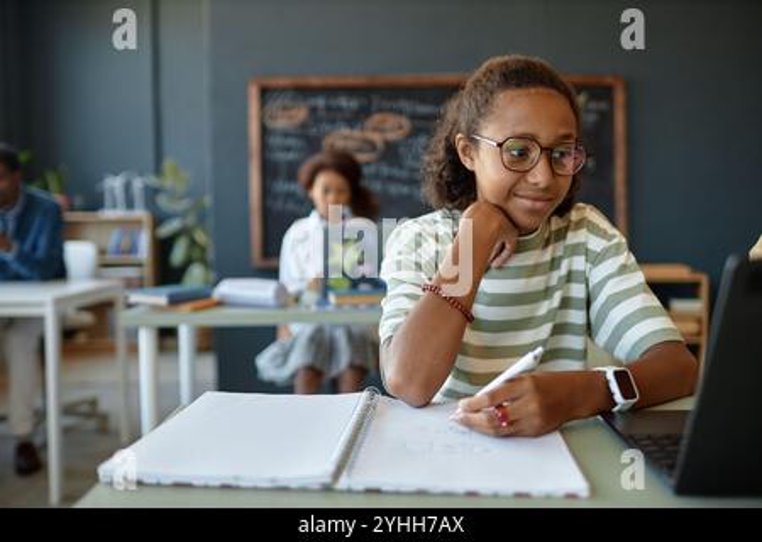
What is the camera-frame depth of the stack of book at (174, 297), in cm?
226.4
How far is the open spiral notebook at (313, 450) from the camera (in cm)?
60.7
